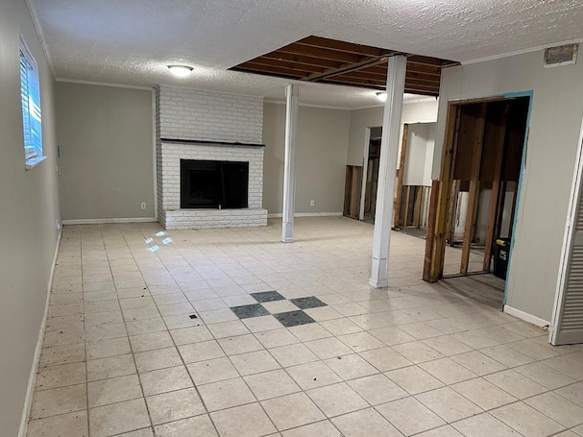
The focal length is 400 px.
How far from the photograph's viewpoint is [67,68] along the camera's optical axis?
559cm

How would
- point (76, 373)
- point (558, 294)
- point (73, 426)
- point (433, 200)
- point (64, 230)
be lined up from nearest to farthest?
point (73, 426) < point (76, 373) < point (558, 294) < point (433, 200) < point (64, 230)

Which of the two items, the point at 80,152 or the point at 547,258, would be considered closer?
the point at 547,258

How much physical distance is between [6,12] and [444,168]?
13.4 ft

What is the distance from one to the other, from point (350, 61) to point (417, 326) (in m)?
2.97

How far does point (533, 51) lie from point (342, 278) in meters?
2.91

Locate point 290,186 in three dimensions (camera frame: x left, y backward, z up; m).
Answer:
(0.02, -6.33, 0.50)

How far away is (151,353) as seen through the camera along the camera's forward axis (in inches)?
109

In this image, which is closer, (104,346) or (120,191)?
(104,346)

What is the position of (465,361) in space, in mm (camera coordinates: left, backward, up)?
(-1250, -2870, -1029)

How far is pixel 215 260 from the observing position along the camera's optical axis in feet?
17.0

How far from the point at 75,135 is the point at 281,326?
18.0ft

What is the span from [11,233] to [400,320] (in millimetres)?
2954

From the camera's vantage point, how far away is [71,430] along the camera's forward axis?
1993mm

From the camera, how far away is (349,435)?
205 cm

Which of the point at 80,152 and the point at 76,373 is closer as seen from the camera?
the point at 76,373

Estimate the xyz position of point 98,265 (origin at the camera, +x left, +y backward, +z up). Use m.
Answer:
(2.30, -4.75, -0.56)

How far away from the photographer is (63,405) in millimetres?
2179

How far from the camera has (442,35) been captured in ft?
10.8

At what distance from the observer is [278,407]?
88.7 inches

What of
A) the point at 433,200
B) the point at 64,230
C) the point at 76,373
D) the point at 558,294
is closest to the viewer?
the point at 76,373

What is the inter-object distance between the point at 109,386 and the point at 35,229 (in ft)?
4.26

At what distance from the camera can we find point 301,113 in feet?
28.4
